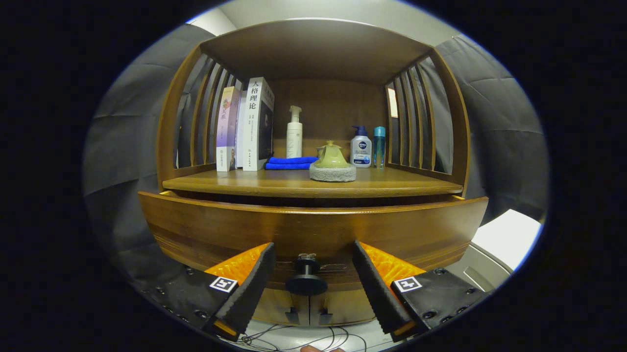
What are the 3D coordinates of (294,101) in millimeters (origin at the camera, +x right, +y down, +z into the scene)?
(-76, -315, 479)

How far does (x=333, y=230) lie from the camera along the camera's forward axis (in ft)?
0.448

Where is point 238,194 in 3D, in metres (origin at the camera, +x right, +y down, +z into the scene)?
(-0.096, 0.017, 0.181)

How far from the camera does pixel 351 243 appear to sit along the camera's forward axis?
140 mm

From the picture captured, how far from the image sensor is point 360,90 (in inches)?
18.64

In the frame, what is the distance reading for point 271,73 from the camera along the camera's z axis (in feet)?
1.294

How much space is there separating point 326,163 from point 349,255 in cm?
14.6

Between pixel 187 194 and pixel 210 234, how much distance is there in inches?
4.04

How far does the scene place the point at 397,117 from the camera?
1.358ft

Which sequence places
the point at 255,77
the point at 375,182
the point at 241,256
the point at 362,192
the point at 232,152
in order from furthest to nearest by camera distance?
the point at 255,77, the point at 232,152, the point at 375,182, the point at 362,192, the point at 241,256

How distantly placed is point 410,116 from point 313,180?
35.6cm

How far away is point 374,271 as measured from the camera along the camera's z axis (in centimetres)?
8.7

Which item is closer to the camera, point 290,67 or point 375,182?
point 375,182

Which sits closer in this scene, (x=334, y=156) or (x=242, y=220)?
(x=242, y=220)

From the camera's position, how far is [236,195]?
0.599 feet

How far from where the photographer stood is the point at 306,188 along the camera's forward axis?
0.612ft

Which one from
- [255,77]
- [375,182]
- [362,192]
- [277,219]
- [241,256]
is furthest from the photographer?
[255,77]

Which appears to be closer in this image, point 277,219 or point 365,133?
point 277,219

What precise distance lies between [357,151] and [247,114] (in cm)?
30.6

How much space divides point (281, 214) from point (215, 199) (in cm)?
11.9

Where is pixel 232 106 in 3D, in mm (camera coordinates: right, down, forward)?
(-196, -203, 297)

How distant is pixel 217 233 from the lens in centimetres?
13.7

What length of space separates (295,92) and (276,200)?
1.575ft
